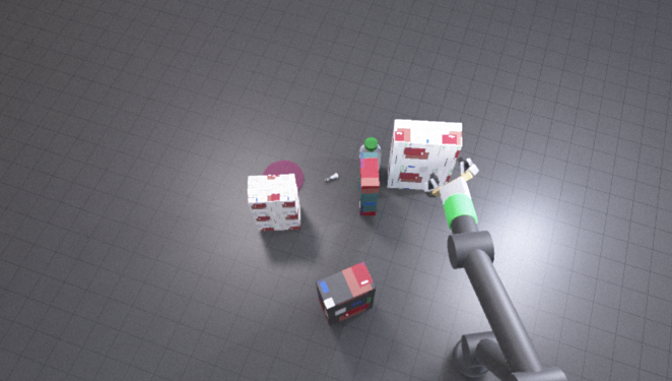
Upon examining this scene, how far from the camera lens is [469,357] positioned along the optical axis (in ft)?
3.272

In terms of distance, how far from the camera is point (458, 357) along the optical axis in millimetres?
1084

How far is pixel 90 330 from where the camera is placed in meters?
1.161

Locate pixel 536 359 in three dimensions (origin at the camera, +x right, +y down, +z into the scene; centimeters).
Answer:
(30.0, 25.2, 77.0)

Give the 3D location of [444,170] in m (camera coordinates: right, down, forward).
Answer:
(0.249, -0.046, 1.204)

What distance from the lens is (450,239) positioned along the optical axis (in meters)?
0.960

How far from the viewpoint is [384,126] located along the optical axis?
138.5cm

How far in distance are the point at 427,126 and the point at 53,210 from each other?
913 mm

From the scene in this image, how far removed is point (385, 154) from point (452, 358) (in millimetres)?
522

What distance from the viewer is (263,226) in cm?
123.2

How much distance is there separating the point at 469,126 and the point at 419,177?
0.246 m

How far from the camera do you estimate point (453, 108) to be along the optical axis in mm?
1407

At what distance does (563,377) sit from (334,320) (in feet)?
1.672

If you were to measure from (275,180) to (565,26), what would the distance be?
3.260 ft

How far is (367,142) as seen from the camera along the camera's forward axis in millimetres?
1217

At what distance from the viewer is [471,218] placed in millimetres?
992

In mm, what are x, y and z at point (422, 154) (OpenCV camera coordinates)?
(191, -78, 1152)

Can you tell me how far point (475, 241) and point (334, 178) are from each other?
1.549 feet

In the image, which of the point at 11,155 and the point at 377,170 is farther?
the point at 11,155
